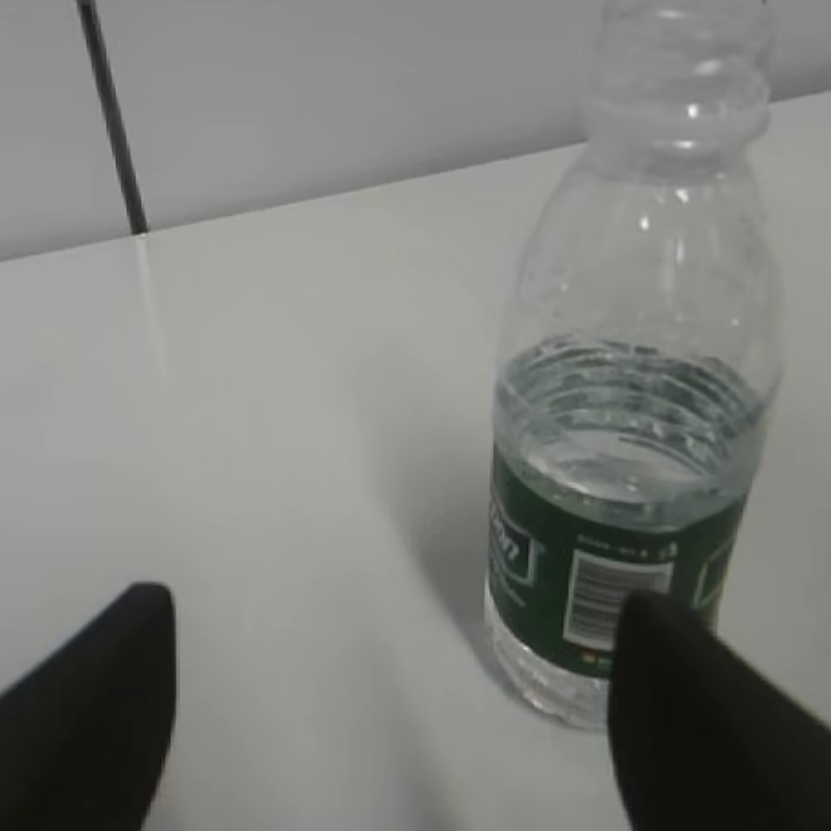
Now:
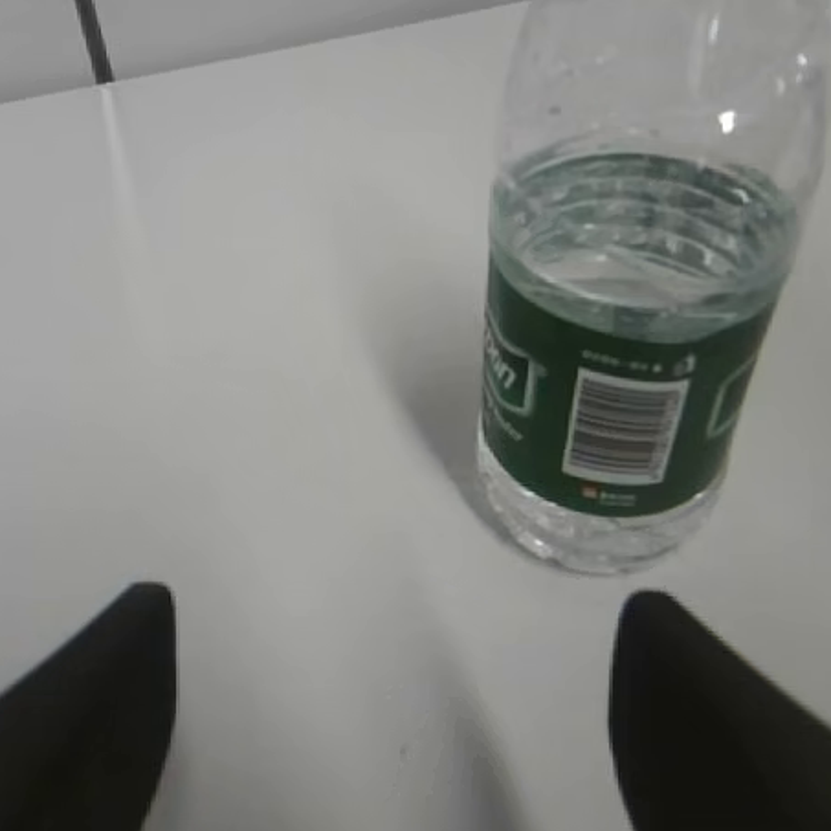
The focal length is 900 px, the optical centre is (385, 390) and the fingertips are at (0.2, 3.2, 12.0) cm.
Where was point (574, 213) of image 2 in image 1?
[569, 399]
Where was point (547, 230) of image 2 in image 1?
[545, 414]
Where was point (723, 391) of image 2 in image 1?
[706, 569]
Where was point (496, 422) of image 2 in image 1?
[501, 587]
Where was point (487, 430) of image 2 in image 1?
[493, 590]
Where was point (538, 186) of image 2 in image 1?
[536, 377]
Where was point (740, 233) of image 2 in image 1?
[715, 423]
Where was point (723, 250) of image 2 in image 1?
[702, 437]
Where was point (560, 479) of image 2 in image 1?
[561, 645]
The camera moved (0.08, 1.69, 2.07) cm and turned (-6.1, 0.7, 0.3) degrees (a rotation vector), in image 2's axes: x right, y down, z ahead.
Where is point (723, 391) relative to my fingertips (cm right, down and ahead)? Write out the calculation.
Match in image 1: (706, 569)
Lens distortion: small
With the camera's turn undone = (706, 569) rotated by (6.1, -0.7, -0.3) degrees = (690, 469)
Shift in y = 469 − 391 = 78 px
Pixels from centre = 469 − 390 = 79 px
Depth = (focal length × move down − pixels from centre × move ahead) / shift = (900 × 1.69 − 79 × 2.07) / 78 = (1521 − 163.53) / 78 = 1357.47 / 78 = 17.4 cm
Right of the camera = (x − centre x) × depth / focal length = (723 − 385) × 17.4 / 900 = 6.5 cm
Down from the camera = (y − centre y) × depth / focal length = (391 − 390) × 17.4 / 900 = 0.0 cm
From the fingertips = (right, down, depth) − fingertips = (6.5, 0.0, 17.4) − (0.2, 3.2, 12.0) = (6.3, -3.2, 5.4) cm
Between the fingers? no
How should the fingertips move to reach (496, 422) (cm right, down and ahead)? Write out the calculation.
Match in image 1: (501, 587)
Lens distortion: small
With the camera's turn undone = (501, 587) rotated by (6.1, -0.7, -0.3) degrees = (489, 488)
Shift in y = 488 − 422 = 66 px
Pixels from centre = 488 − 390 = 98 px
Depth = (focal length × move down − pixels from centre × move ahead) / shift = (900 × 1.69 − 98 × 2.07) / 66 = (1521 − 202.86) / 66 = 1318.14 / 66 = 20.0 cm
Right of the camera = (x − centre x) × depth / focal length = (496 − 385) × 20.0 / 900 = 2.5 cm
Down from the camera = (y − centre y) × depth / focal length = (422 − 390) × 20.0 / 900 = 0.7 cm
From the fingertips = (right, down, depth) − fingertips = (2.5, 0.7, 20.0) − (0.2, 3.2, 12.0) = (2.3, -2.5, 8.0) cm
Between the fingers? no
